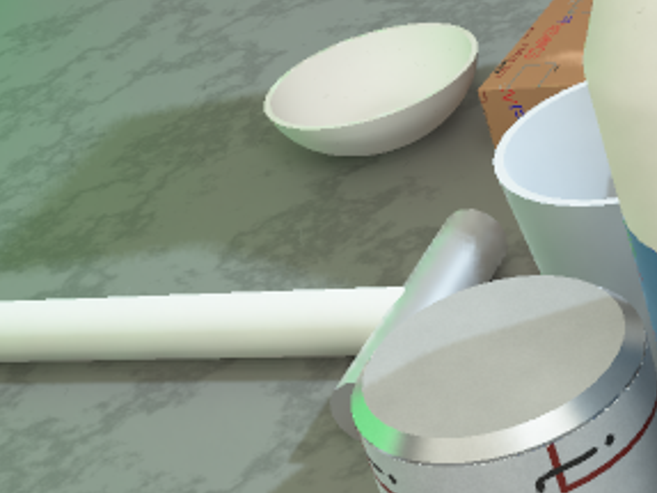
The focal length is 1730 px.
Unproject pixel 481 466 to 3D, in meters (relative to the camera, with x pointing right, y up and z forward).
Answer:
(0.034, -0.049, 0.390)

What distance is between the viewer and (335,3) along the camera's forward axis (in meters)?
0.986

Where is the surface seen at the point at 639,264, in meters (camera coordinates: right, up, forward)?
(0.067, -0.004, 0.369)

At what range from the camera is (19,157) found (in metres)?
0.930

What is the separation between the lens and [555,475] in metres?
0.391

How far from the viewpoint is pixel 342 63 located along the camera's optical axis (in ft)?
2.774

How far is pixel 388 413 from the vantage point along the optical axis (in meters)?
0.409

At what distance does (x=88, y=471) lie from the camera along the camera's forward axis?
2.106ft

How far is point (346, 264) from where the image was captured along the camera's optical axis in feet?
2.344

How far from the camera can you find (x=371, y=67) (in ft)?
2.774

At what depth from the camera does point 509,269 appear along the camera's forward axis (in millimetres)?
670
